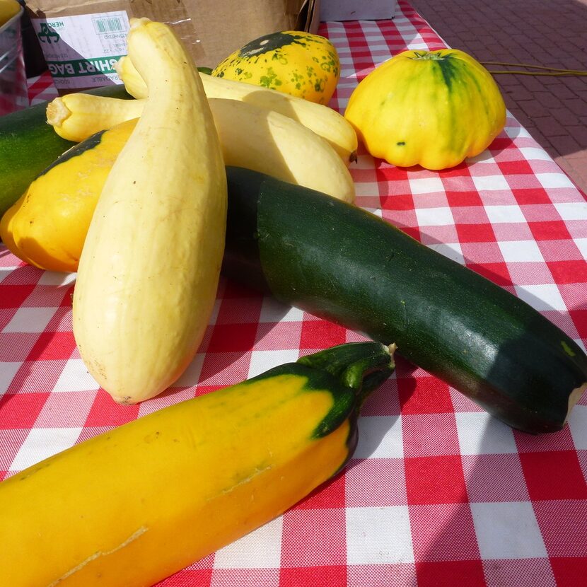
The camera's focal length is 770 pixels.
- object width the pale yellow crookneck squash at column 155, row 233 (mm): 76
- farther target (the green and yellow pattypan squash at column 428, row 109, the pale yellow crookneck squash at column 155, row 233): green and yellow pattypan squash
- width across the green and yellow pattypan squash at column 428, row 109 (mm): 130
